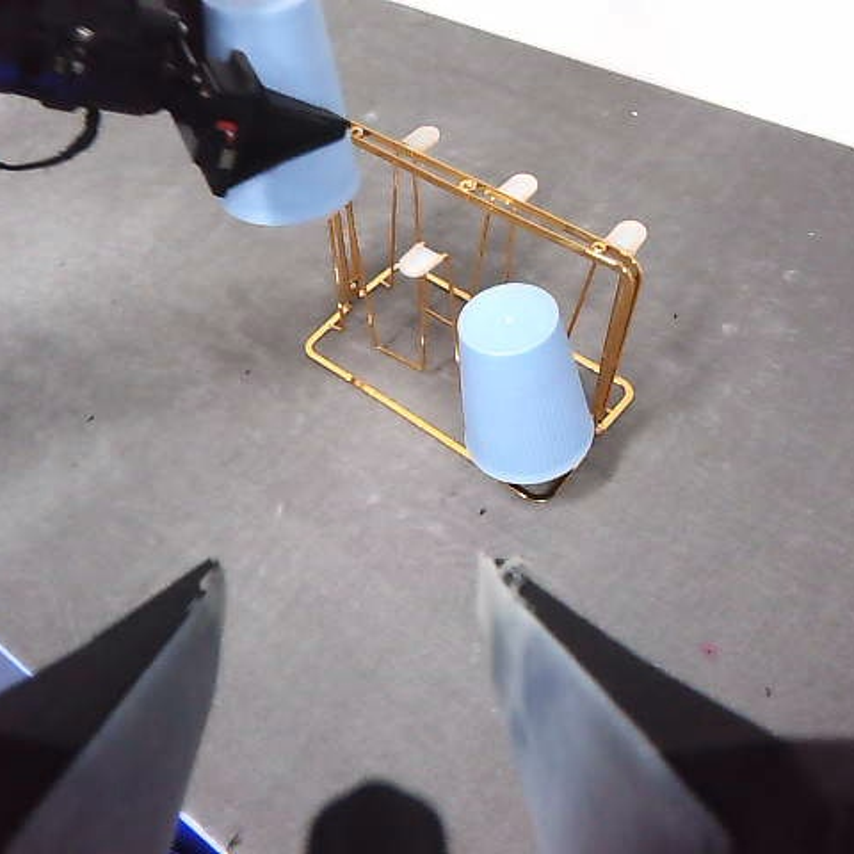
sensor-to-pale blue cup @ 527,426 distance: 0.464 m
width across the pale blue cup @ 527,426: 0.066 m
